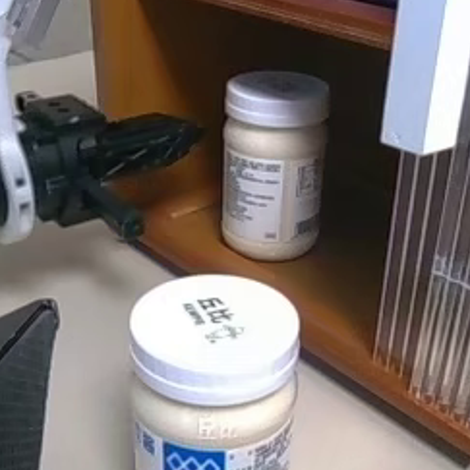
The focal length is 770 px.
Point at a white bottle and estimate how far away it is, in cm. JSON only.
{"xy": [277, 109], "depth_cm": 36.3}
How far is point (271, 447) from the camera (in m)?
0.240
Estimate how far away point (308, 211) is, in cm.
39.6
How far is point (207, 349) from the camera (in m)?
0.228
